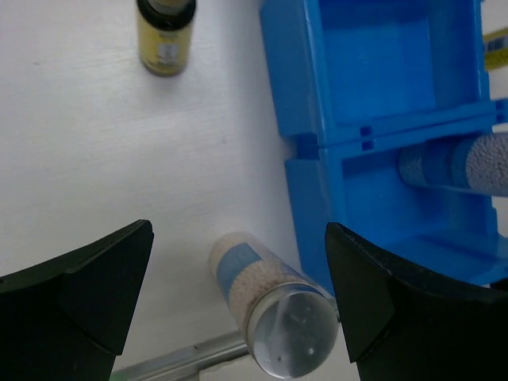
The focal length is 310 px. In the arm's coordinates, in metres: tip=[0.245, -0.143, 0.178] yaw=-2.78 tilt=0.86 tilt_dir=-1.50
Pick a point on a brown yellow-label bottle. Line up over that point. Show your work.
Brown yellow-label bottle: pixel (164, 20)
Going straight down, the gripper lands at: (190, 198)
Error right in the image ≈ -0.029 m
Error up in the image ≈ 0.119 m
Image right, in the arm's axes = (cos(yaw), sin(yaw)) = (cos(-2.78), sin(-2.78)) = (-0.935, -0.354)
Image up, in the arm's axes = (-sin(yaw), cos(yaw)) = (0.354, -0.935)
Move = error right · image right + error up · image up = -0.029 · (-0.935, -0.354) + 0.119 · (0.354, -0.935) = (0.069, -0.101) m
Target = tip + move = (0.245, -0.143) + (0.069, -0.101) = (0.314, -0.244) m
Distance to move = √(0.069² + (-0.101)²) = 0.122 m
Lined up before the move (within 0.02 m)? 0.122 ≥ 0.02, so no
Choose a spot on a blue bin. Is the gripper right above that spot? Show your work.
Blue bin: pixel (362, 69)
Going straight down, the gripper lands at: (190, 198)
Error right in the image ≈ 0.189 m
Error up in the image ≈ 0.141 m
Image right, in the arm's axes = (cos(yaw), sin(yaw)) = (cos(-2.78), sin(-2.78)) = (-0.935, -0.354)
Image up, in the arm's axes = (-sin(yaw), cos(yaw)) = (0.354, -0.935)
Move = error right · image right + error up · image up = 0.189 · (-0.935, -0.354) + 0.141 · (0.354, -0.935) = (-0.127, -0.199) m
Target = tip + move = (0.245, -0.143) + (-0.127, -0.199) = (0.118, -0.342) m
Distance to move = √((-0.127)² + (-0.199)²) = 0.236 m
Lined up (within 0.02 m)? 0.236 ≥ 0.02, so no
